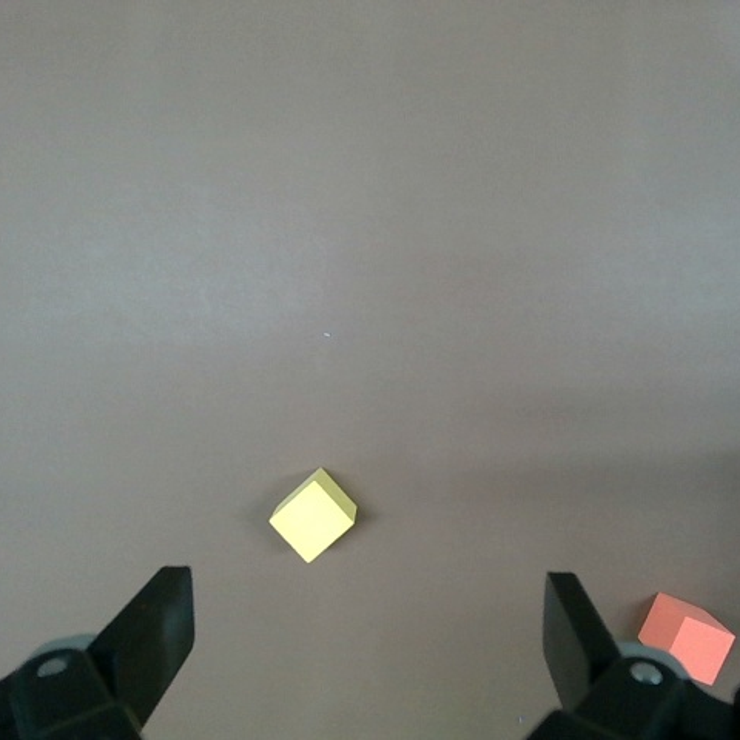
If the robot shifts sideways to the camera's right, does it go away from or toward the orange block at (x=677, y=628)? toward
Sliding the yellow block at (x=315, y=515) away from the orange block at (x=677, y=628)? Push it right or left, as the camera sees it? left
